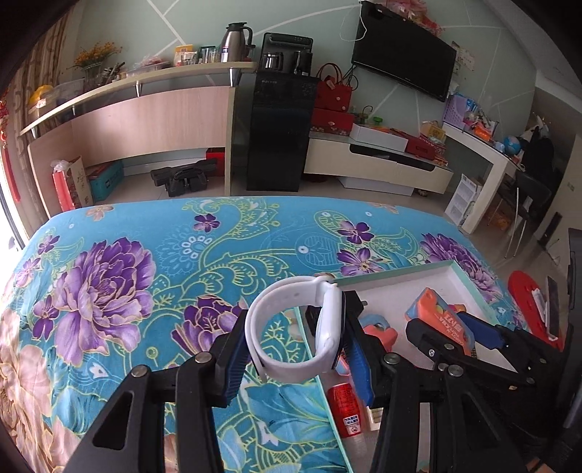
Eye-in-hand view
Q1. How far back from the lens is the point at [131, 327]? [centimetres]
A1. Roughly 19.5 cm from the viewpoint.

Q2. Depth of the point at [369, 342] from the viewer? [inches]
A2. 3.3 in from the camera.

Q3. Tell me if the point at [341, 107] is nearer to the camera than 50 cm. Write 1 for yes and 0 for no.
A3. 0

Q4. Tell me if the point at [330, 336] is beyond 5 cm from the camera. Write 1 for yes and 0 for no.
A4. 1

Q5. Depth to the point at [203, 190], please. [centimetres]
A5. Somewhere near 115.6 cm.

